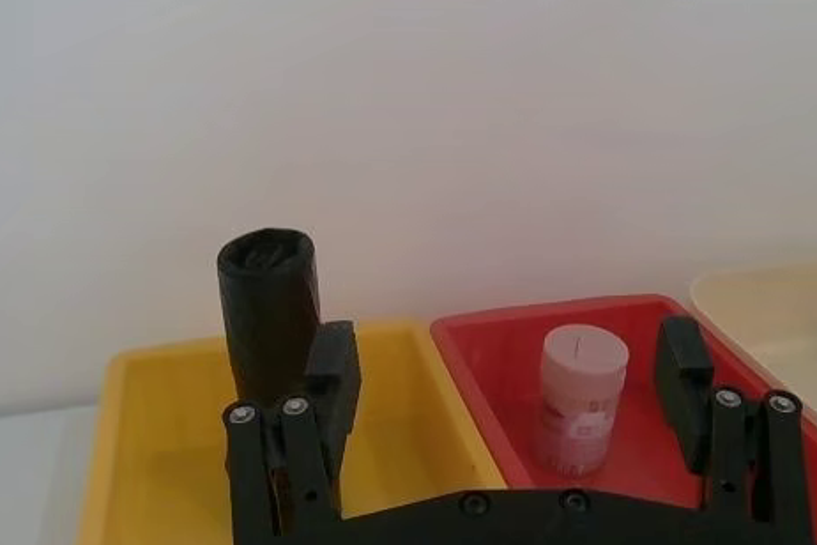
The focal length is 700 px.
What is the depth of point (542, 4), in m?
0.433
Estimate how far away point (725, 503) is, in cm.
13.4
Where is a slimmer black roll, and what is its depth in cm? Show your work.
Pixel: (267, 271)
Endpoints: (224, 322), (319, 313)
Size in pixels = sqrt((319 - 224)**2 + (322 - 313)**2) = 95 px
Physical size ~ 4.3 cm
Distance from the camera = focal length * physical size / size in pixels = 700 * 4.3 / 95 = 31.7 cm
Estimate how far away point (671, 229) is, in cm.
55.6
